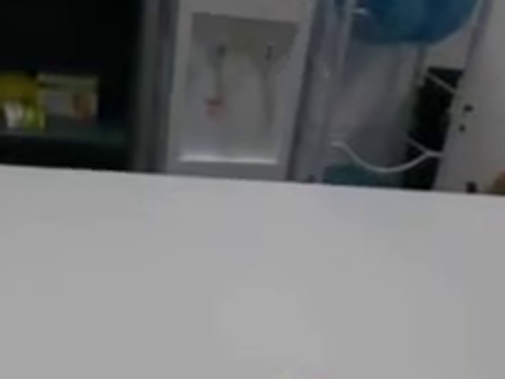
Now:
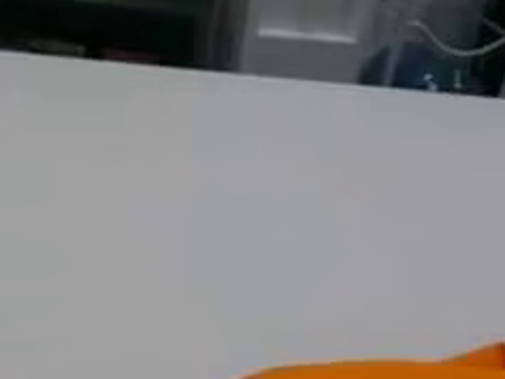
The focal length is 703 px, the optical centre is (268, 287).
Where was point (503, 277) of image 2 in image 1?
[277, 349]
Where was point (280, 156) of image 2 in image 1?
[65, 239]
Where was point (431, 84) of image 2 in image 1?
hidden
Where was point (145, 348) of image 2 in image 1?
out of view
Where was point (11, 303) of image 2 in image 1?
out of view
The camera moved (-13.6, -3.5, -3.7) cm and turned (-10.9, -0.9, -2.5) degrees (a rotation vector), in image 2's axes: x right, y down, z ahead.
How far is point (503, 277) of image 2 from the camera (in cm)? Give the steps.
In image 1: (277, 349)
Lens distortion: small
With the camera's turn undone = (277, 349) rotated by (10.9, 0.9, 2.5) degrees = (288, 215)
Disparity in x = 288 - 503 = -215 px
Pixels from centre = 288 - 268 = 20 px
Depth = (focal length × move right - pixels from centre × move ahead) / disparity = (703 × (-13.6) - 20 × (-3.7)) / (-215) = (-9560.8 - (-74)) / (-215) = -9486.8 / (-215) = 44.1 cm
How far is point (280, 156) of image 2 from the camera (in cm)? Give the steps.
In image 1: (65, 239)
Lens distortion: small
With the camera's turn undone = (65, 239) rotated by (10.9, 0.9, 2.5) degrees = (76, 93)
Disparity in x = 76 - 280 = -204 px
Pixels from centre = 76 - 268 = -192 px
Depth = (focal length × move right - pixels from centre × move ahead) / disparity = (703 × (-13.6) - (-192) × (-3.7)) / (-204) = (-9560.8 - 710.4) / (-204) = -10271.2 / (-204) = 50.3 cm
